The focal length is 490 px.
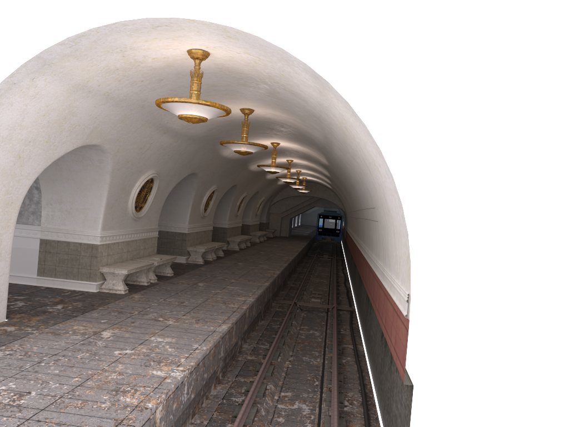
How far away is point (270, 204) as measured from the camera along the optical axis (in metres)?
34.4

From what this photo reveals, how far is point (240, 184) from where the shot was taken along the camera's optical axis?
835 inches

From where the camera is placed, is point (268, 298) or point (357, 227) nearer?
point (268, 298)

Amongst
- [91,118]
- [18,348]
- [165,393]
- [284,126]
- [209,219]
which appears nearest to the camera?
[165,393]

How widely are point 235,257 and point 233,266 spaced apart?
2.86 metres

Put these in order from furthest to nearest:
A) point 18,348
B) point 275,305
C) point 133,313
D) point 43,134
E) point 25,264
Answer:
1. point 275,305
2. point 25,264
3. point 133,313
4. point 43,134
5. point 18,348

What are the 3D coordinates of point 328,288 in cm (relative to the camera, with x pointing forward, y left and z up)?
(2059, -182, -315)

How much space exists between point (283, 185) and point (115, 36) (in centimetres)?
2622

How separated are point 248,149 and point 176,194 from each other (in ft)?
21.3

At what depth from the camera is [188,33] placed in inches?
233

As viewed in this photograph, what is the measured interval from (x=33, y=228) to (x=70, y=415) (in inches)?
267

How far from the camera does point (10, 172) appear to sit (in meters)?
6.87

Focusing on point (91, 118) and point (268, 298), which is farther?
point (268, 298)

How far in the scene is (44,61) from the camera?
5.78 meters

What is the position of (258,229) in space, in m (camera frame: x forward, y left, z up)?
(30.94, 1.66, -1.03)

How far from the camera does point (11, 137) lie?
6.51 metres

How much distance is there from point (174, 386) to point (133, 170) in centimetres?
623

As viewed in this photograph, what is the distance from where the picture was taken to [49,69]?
5978mm

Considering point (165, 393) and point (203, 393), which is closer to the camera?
point (165, 393)

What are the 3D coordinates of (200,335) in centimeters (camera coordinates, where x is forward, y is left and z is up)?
(747, 127, -185)

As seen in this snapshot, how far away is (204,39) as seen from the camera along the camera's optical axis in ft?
19.9

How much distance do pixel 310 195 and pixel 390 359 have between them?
1074 inches

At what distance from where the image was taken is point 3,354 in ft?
19.2
